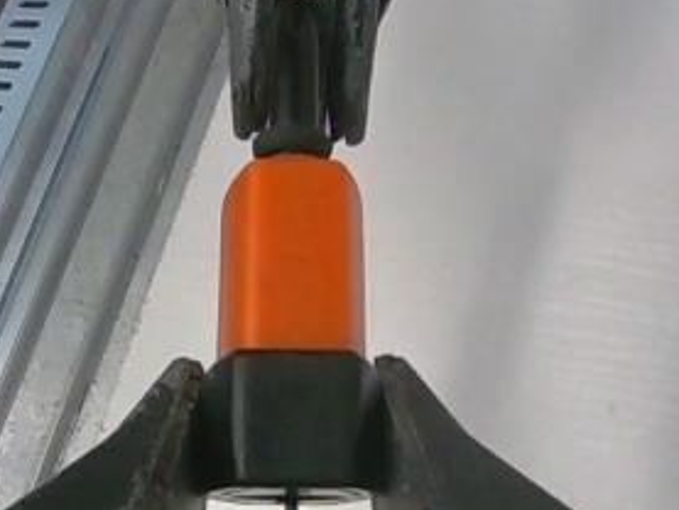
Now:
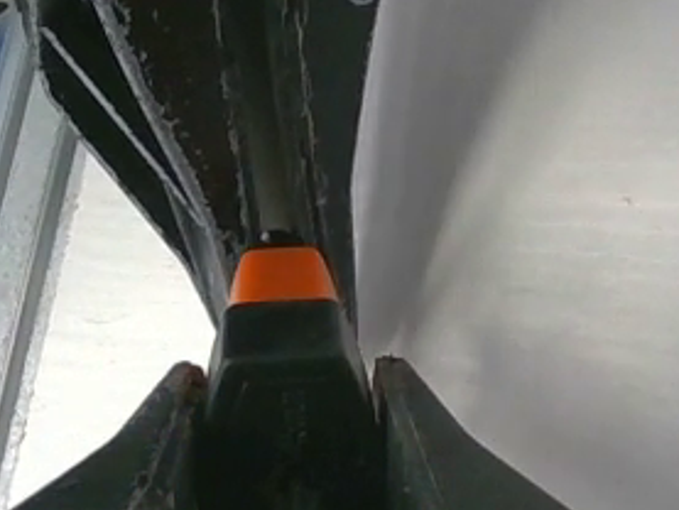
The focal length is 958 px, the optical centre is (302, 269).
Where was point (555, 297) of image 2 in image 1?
[586, 277]
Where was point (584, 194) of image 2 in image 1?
[607, 221]
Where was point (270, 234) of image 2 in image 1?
moved
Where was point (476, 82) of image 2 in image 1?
[539, 147]
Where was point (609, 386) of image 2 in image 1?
[618, 329]
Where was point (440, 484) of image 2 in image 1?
on the gripper
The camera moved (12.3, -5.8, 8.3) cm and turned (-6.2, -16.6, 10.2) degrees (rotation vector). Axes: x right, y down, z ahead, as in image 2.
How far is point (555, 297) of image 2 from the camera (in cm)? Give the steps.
Match in image 1: (586, 277)
Lens distortion: small
With the camera's turn undone = (586, 277) rotated by (6.2, 16.6, -10.2) degrees = (916, 81)
Parallax in x = 916 − 555 = 361 px
Pixels from centre = 916 − 302 = 614 px
Depth = (focal length × move right − pixels from centre × move ahead) / parallax = (958 × 12.3 − 614 × 8.3) / 361 = (11783.4 − 5096.2) / 361 = 6687.2 / 361 = 18.5 cm
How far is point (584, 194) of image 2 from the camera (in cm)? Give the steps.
Match in image 1: (607, 221)
Lens distortion: small
With the camera's turn undone = (607, 221) rotated by (6.2, 16.6, -10.2) degrees = (935, 10)
Parallax in x = 935 − 584 = 351 px
Pixels from centre = 935 − 302 = 633 px
Depth = (focal length × move right − pixels from centre × move ahead) / parallax = (958 × 12.3 − 633 × 8.3) / 351 = (11783.4 − 5253.9) / 351 = 6529.5 / 351 = 18.6 cm
